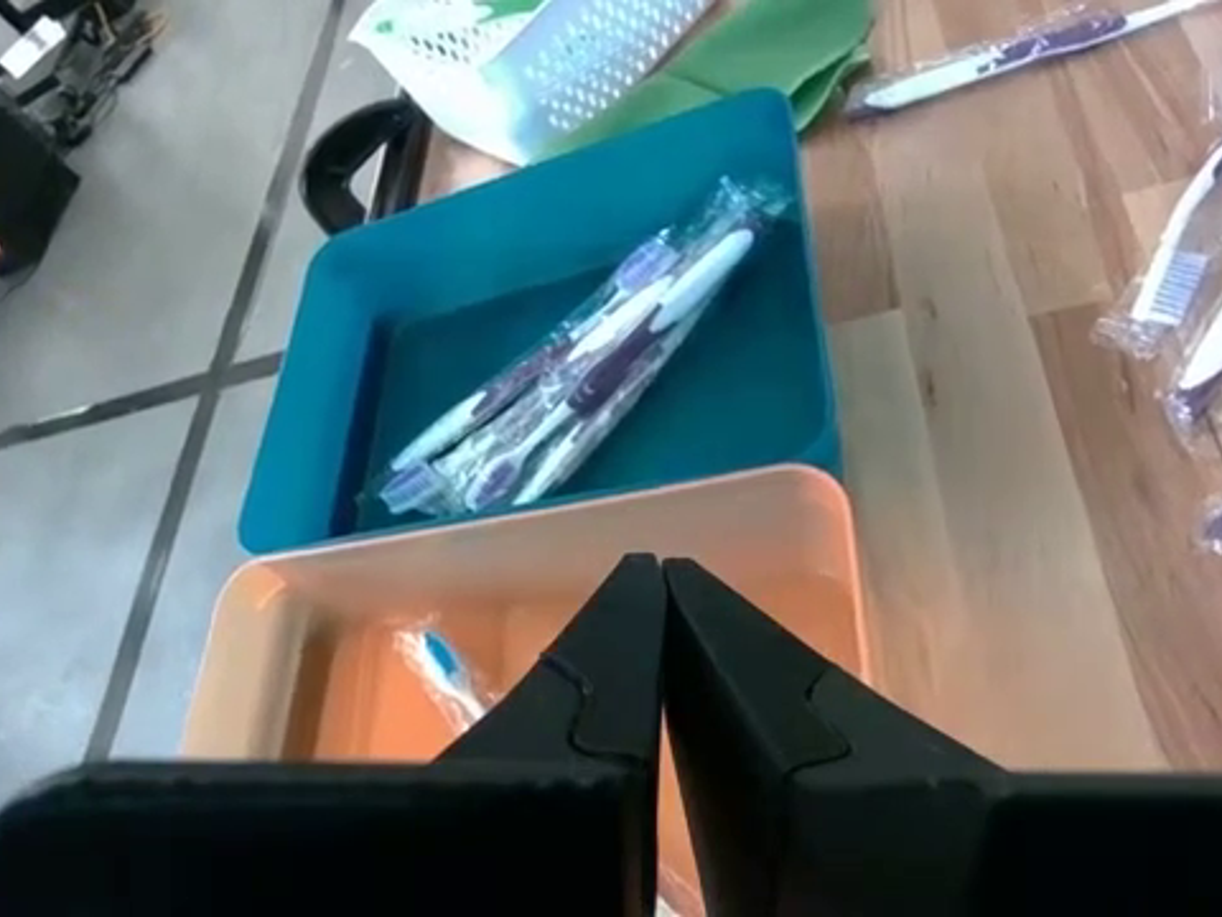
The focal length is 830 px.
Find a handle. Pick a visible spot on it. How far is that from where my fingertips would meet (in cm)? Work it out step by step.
Where the fingertips would meet: pixel (659, 609), depth ≈ 11.0 cm
Handle: pixel (370, 128), depth ≈ 55.1 cm
Ahead = object depth - fingertip depth = 55.1 - 11.0 = 44.1 cm
Right of the fingertips ≈ -15.3 cm
Down from the fingertips ≈ -24.5 cm
Total distance = √(ahead² + right² + down²) = √(44.1² + (-15.3)² + (-24.5)²) = 52.7 cm
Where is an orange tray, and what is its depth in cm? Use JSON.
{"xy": [309, 696], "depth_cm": 37.0}
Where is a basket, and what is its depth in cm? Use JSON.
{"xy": [518, 75], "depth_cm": 43.3}
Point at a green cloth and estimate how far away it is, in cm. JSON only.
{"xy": [785, 47], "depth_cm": 44.3}
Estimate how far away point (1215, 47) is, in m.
0.339
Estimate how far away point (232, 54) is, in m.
3.348
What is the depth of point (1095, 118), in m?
0.349
